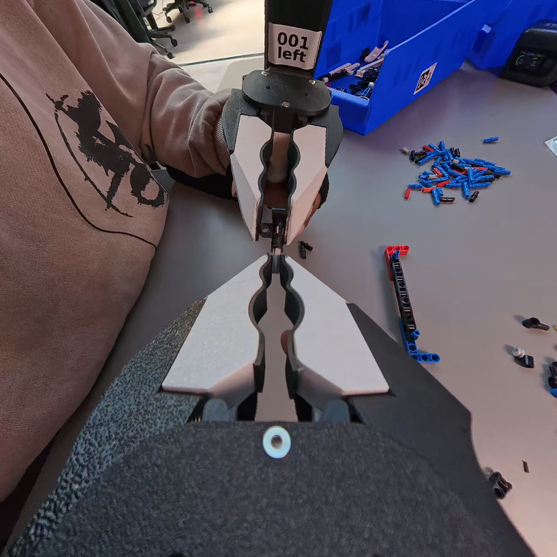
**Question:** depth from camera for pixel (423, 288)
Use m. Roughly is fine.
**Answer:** ~0.23 m.

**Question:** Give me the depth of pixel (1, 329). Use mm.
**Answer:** ~167 mm.

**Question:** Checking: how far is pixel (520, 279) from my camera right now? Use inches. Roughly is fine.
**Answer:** ~9 in.

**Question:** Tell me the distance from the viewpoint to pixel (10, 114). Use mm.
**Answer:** ~175 mm.

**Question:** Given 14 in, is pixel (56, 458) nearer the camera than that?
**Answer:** Yes.

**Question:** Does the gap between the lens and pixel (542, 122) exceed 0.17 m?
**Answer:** Yes.

